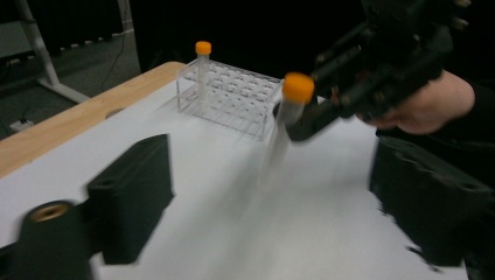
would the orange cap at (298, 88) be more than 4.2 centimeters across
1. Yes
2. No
2
